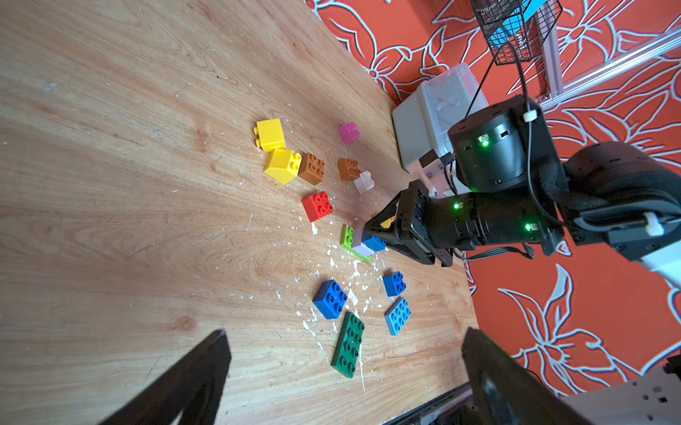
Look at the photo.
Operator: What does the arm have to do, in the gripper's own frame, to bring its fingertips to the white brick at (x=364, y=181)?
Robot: Move the gripper 3.9cm right, 7.2cm down and 34.7cm forward.
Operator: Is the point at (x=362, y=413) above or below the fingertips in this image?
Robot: The point at (x=362, y=413) appears below the fingertips in the image.
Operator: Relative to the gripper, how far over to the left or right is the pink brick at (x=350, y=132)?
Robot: 1.3cm right, roughly.
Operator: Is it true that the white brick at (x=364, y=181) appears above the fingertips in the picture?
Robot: Yes.
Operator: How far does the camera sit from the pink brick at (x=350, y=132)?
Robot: I'd estimate 45.4cm.
